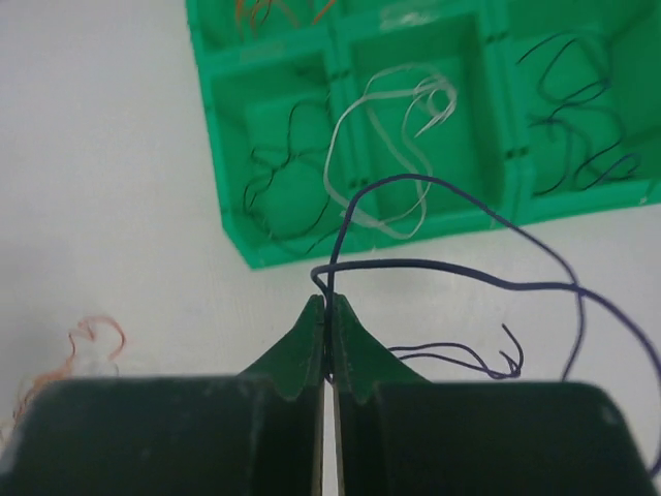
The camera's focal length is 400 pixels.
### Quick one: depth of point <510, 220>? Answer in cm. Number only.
34.3

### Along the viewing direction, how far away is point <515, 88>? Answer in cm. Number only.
29.9

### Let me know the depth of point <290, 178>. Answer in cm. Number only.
40.2

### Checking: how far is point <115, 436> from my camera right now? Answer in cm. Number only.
3.1

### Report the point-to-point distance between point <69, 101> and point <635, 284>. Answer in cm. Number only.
60.7

